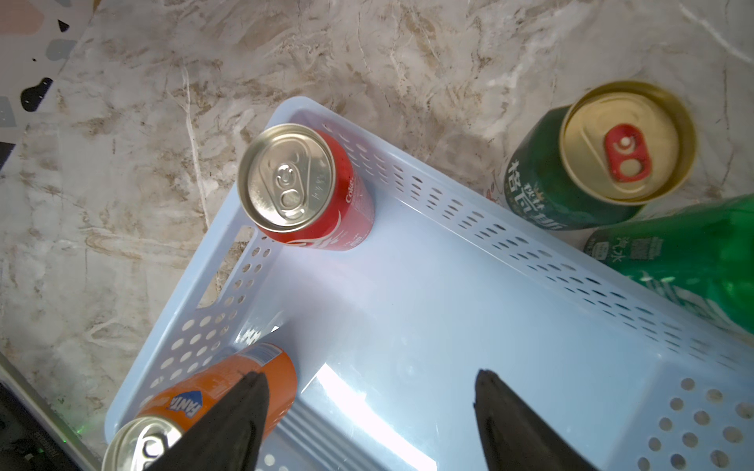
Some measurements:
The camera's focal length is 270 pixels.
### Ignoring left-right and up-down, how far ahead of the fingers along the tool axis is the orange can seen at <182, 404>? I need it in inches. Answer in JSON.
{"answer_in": 1.1}

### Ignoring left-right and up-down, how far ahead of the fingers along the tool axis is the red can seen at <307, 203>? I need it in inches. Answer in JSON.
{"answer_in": 2.6}

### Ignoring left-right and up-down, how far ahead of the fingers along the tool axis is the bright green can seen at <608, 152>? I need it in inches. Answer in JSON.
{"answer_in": 2.4}

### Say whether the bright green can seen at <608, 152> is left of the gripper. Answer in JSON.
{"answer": false}

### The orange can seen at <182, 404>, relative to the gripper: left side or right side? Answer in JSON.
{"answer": "left"}

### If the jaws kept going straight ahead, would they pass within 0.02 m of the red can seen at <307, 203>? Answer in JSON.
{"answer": false}

